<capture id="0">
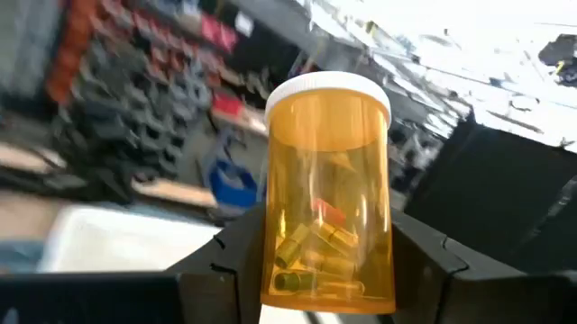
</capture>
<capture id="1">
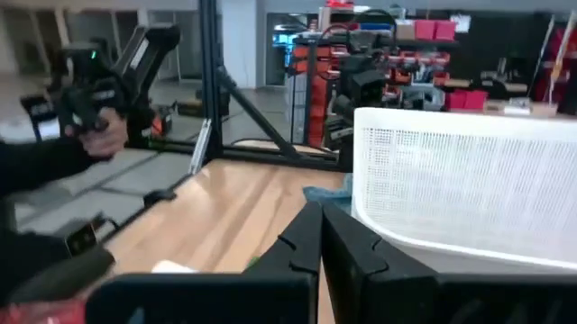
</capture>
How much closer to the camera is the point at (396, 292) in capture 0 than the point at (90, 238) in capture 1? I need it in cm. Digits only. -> 33.3
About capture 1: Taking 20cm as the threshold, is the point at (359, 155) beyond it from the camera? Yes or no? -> yes
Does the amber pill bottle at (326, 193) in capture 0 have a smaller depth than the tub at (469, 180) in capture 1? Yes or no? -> yes
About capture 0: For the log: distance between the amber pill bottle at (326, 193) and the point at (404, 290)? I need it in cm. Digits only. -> 3.2
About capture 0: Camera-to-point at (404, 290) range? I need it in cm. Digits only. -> 7.5
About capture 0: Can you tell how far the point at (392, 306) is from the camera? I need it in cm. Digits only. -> 7.5
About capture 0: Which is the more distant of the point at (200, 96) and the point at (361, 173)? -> point at (200, 96)
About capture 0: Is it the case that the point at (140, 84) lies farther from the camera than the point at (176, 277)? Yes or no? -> yes
